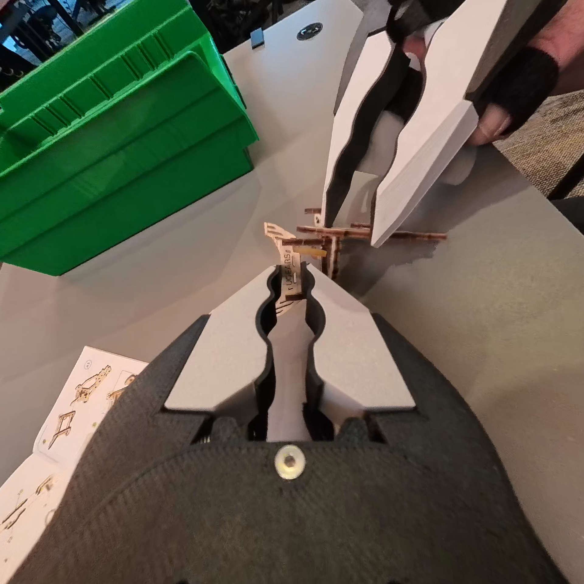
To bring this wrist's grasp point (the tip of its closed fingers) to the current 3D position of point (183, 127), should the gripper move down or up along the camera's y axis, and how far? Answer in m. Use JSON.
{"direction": "up", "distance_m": 0.115}

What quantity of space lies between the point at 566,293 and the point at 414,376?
0.131 m

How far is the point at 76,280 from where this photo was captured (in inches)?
10.80

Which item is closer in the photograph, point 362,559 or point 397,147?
point 362,559

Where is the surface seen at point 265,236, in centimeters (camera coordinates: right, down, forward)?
(-2.3, -4.8, 21.3)

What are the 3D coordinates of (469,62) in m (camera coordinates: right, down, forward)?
(0.067, -0.086, 0.092)

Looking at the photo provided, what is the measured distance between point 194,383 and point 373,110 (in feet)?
0.532

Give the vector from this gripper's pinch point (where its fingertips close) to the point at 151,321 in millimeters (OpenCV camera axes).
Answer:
(-124, 42, 65)

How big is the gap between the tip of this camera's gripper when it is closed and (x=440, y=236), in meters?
0.098

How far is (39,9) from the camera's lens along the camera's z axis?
269.1 cm

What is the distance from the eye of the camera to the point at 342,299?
102mm

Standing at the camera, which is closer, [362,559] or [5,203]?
[362,559]

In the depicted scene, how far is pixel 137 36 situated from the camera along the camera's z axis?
11.05 inches

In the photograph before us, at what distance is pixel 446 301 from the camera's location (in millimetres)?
149

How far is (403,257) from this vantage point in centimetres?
16.9

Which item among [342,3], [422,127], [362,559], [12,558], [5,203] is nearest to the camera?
[362,559]

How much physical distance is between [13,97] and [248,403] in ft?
1.517

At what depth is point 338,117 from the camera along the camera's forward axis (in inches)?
5.75

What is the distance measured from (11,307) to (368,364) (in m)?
0.422

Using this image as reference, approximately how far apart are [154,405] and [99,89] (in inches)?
16.49

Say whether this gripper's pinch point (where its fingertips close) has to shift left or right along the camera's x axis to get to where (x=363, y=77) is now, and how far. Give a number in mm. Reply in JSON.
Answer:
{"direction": "right", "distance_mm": 39}

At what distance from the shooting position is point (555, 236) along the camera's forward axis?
0.473ft

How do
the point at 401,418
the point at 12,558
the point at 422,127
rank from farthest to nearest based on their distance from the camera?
1. the point at 12,558
2. the point at 422,127
3. the point at 401,418

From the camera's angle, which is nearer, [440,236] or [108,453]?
[108,453]

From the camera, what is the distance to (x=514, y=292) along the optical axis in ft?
0.460

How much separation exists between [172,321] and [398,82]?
0.733ft

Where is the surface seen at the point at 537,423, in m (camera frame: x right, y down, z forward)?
(0.117, 0.063, 0.117)
